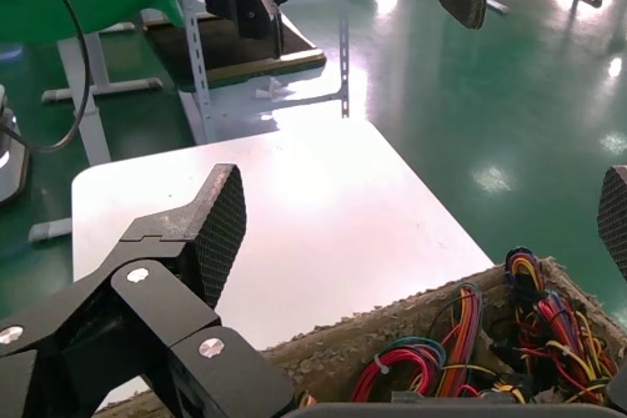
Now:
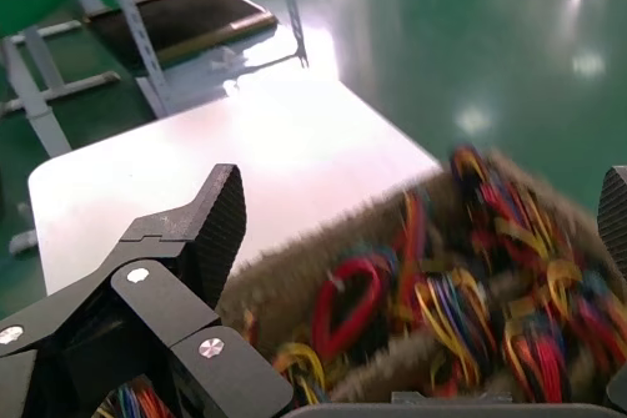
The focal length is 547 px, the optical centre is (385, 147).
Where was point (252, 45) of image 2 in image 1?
[298, 79]
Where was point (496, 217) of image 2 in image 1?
[550, 333]
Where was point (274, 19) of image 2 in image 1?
[322, 57]
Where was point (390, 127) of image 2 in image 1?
[427, 191]
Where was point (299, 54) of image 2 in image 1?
[341, 95]
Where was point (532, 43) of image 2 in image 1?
[566, 117]
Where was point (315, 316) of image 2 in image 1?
[354, 393]
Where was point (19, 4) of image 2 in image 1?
[91, 9]
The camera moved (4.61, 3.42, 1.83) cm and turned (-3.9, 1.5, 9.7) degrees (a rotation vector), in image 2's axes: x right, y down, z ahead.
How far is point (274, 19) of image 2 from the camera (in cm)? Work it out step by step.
Same point in image 1: (322, 57)
Lens distortion: small
Without the rotation = (322, 57) rotated by (3.9, -1.5, -9.7) degrees = (289, 31)
Parallax in x = 289 - 274 = 15 px
Pixels from centre = 289 - 385 = -96 px
Depth = (focal length * move right - pixels from centre * move ahead) / parallax = (547 * 4.61 - (-96) * 1.83) / 15 = (2521.67 - (-175.68)) / 15 = 2697.35 / 15 = 179.8 cm
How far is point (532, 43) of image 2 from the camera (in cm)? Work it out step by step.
Same point in image 1: (566, 117)
Lens distortion: small
Without the rotation = (566, 117) rotated by (3.9, -1.5, -9.7) degrees = (541, 51)
Parallax in x = 541 - 532 = 9 px, too small to triangulate
Estimated depth ~ 245.0 cm
